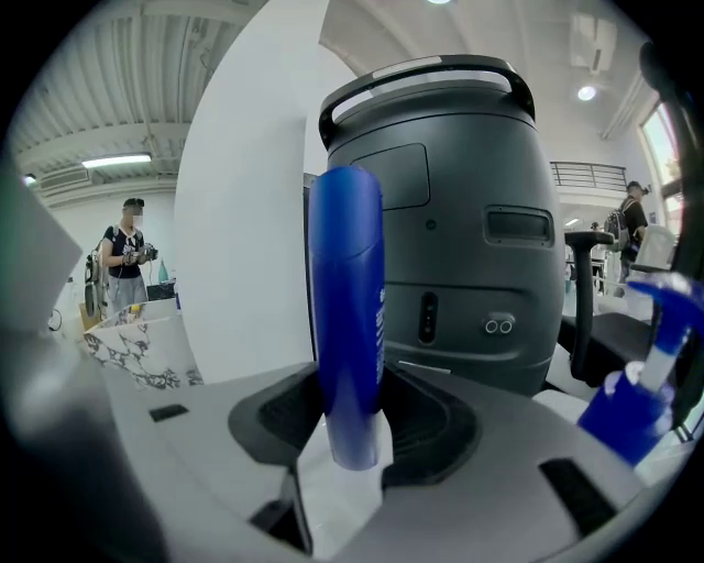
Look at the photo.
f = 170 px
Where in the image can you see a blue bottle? (347, 319)
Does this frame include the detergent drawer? No.
